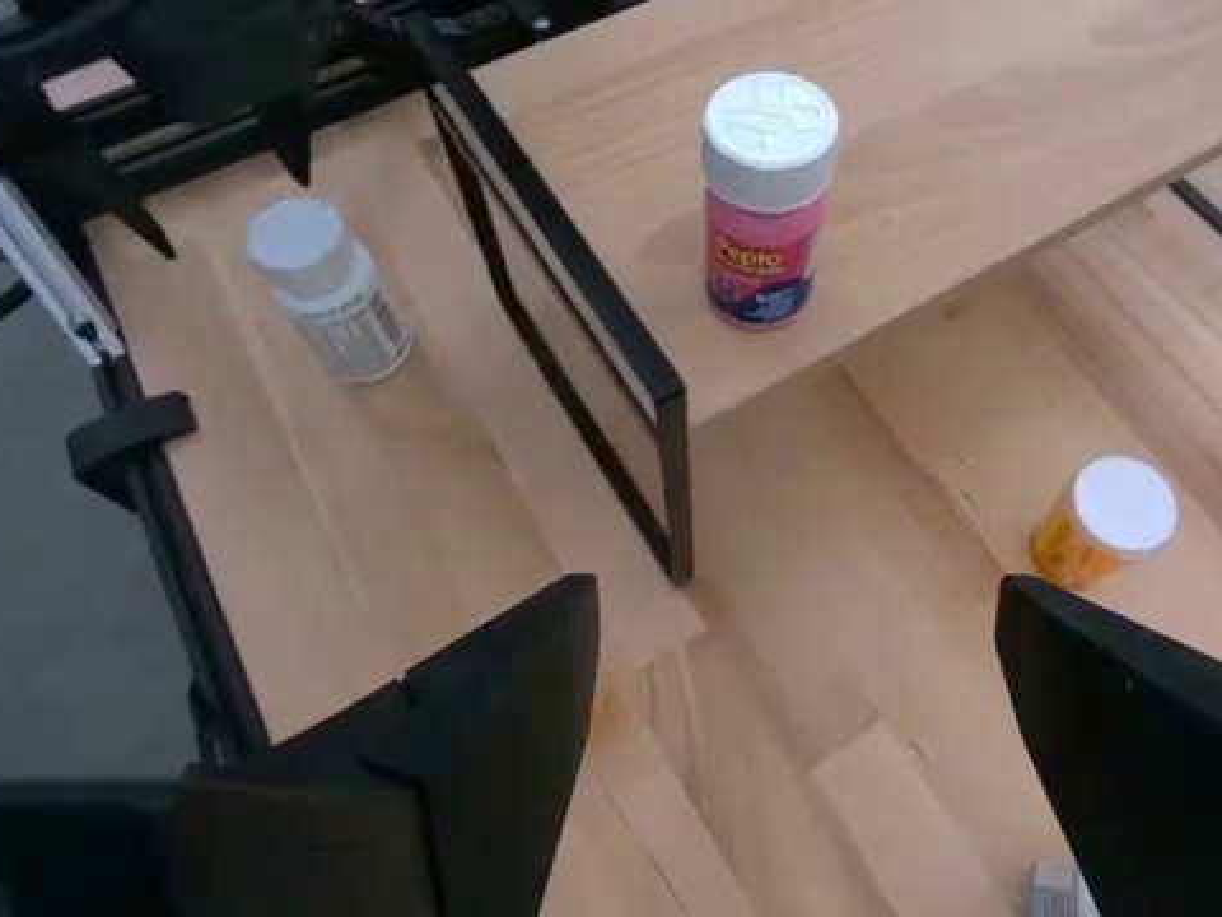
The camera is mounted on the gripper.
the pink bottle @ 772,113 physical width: 1.4 in
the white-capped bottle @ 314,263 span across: 1.7 in
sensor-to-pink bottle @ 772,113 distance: 9.2 in
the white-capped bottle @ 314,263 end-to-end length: 3.9 in
